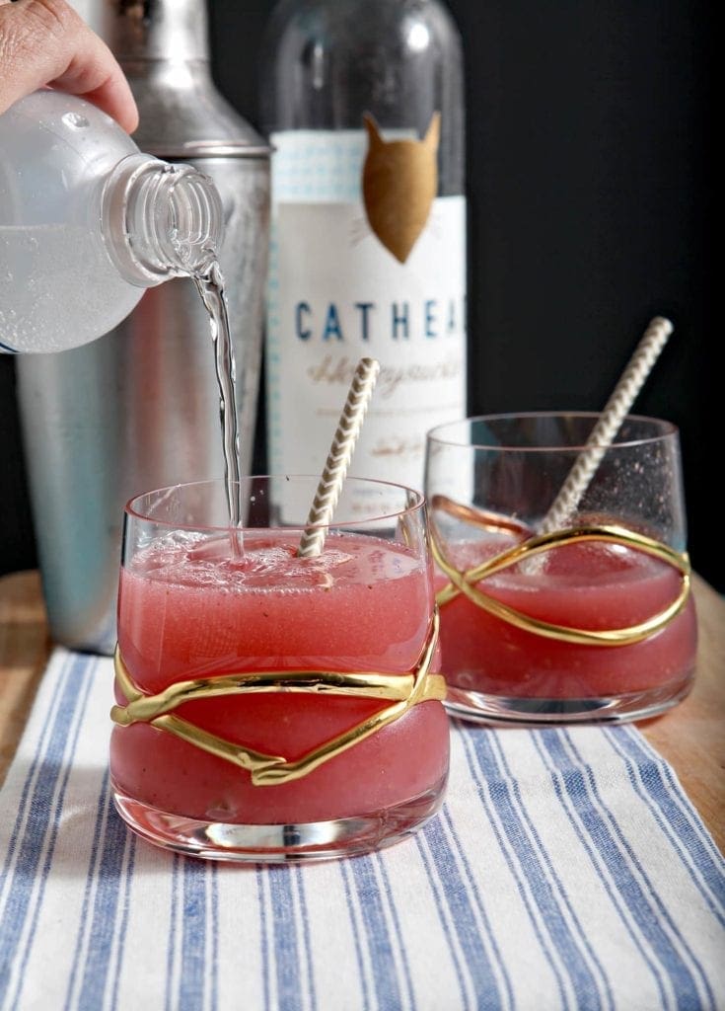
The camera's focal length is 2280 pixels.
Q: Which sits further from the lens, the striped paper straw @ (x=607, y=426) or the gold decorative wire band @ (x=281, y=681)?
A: The striped paper straw.
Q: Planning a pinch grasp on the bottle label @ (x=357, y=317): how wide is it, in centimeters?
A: 7.4 centimeters.
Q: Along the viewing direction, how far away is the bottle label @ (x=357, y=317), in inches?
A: 33.8 inches.
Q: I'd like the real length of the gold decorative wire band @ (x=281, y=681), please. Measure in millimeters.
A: 90 millimeters.
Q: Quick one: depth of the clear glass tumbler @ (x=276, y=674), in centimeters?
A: 61.5 centimeters.
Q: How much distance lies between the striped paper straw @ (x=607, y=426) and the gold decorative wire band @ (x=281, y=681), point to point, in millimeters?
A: 178 millimeters.
